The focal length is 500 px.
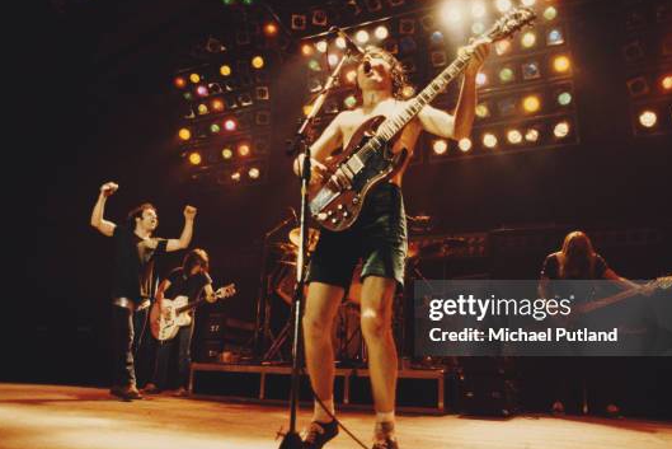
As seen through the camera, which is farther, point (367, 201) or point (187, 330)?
point (187, 330)

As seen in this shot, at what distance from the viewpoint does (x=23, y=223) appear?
882 cm

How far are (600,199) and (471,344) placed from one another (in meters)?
2.88

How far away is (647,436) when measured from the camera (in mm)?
3603

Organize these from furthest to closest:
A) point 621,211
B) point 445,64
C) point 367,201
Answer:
point 445,64
point 621,211
point 367,201

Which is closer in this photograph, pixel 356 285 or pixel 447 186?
pixel 356 285

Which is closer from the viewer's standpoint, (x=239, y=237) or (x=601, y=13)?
(x=601, y=13)

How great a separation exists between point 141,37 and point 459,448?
9040mm

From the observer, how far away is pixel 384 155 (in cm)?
236

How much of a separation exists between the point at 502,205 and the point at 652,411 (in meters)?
3.21

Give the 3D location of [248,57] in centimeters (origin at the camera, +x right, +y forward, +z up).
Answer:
(-164, 938, 311)

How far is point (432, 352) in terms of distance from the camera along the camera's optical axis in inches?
240

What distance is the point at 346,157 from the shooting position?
7.95ft

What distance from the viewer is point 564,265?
530 cm

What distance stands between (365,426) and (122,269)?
10.4ft

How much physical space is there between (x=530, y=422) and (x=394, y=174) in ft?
10.2

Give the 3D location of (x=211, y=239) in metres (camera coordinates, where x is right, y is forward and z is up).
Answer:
(-2.33, 9.34, -0.29)

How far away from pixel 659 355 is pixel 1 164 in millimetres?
9925

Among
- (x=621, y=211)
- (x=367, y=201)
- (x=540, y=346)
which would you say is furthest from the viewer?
(x=621, y=211)

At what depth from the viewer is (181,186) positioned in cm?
977

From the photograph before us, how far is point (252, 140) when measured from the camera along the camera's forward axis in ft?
30.4

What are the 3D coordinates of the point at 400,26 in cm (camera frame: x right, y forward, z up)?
(107, 826, 328)

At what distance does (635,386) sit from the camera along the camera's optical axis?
519 centimetres
